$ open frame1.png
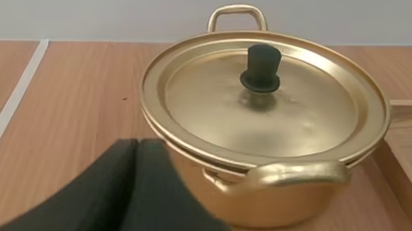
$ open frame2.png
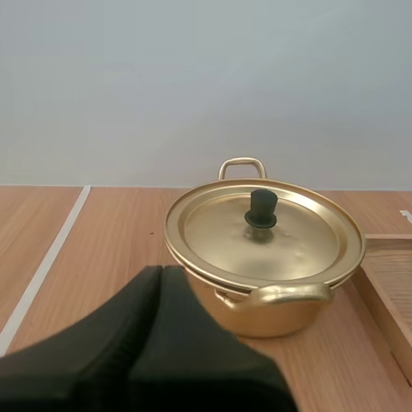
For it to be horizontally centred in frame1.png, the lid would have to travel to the left.
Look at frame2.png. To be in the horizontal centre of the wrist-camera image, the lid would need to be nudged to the left.
